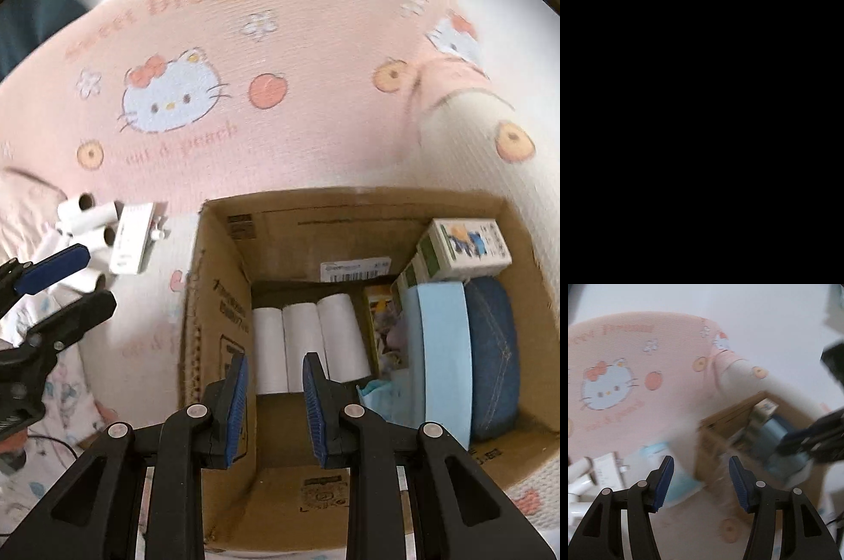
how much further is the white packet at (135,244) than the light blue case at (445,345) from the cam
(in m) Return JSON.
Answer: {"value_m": 0.222}
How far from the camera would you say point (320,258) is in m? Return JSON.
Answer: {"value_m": 0.260}
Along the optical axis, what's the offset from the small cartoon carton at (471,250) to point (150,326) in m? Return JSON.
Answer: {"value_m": 0.188}
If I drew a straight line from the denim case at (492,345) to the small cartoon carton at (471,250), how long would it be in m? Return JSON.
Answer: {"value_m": 0.082}
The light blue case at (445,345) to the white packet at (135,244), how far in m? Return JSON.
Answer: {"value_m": 0.443}
